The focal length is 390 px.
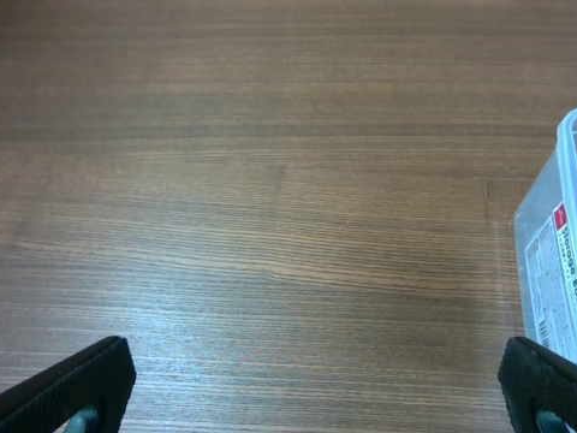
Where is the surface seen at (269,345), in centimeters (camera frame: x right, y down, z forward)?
(-1.2, 8.5, 25.7)

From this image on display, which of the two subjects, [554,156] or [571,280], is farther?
[554,156]

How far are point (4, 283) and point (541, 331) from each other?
0.37m

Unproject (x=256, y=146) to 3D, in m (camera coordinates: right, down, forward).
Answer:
(-0.027, -0.061, 0.344)

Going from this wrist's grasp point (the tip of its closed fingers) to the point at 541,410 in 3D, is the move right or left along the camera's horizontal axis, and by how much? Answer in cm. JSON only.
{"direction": "right", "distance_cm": 4.6}

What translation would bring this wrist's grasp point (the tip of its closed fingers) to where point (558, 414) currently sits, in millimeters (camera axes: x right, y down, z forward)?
(45, 4, -24)

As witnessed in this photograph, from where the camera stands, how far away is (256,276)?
0.928 feet

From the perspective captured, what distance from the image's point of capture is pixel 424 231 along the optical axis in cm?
28.5

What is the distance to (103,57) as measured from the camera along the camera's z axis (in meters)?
0.43

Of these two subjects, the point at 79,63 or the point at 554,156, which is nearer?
the point at 554,156

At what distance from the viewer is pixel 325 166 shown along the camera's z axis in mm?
325

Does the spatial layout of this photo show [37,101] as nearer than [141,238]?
No

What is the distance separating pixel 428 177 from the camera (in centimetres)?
30.8

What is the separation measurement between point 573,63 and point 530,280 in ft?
0.84

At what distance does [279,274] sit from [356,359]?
0.257 ft

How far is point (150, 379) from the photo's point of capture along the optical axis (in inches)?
10.07

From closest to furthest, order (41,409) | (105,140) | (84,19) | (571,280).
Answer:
(41,409), (571,280), (105,140), (84,19)

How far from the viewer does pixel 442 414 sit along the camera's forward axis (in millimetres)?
224

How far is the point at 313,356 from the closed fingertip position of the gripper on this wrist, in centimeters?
16.6

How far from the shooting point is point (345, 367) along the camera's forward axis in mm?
244

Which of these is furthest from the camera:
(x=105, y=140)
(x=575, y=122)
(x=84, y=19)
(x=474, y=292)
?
(x=84, y=19)

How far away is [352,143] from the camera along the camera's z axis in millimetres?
334

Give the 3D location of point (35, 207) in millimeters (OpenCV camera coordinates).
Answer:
(-208, -7, 337)

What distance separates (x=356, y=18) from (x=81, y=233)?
0.34 m

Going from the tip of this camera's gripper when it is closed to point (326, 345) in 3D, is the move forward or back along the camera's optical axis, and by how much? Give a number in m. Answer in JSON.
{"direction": "forward", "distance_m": 0.158}

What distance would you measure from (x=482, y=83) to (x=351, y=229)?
0.20 m

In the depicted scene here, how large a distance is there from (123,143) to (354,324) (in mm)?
258
